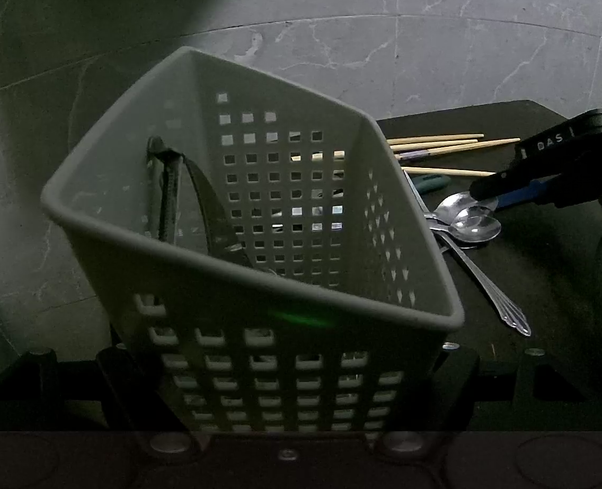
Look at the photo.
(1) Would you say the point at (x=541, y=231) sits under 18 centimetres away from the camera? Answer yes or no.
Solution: No
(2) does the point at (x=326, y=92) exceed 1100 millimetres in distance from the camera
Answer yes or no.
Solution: No
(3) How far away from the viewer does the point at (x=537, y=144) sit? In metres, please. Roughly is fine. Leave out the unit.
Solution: 0.24
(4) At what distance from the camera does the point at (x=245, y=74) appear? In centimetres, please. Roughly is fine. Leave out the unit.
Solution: 14
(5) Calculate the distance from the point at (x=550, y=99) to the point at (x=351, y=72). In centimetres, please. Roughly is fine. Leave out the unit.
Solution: 48
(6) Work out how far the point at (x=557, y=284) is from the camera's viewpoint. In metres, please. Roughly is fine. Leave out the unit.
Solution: 0.27
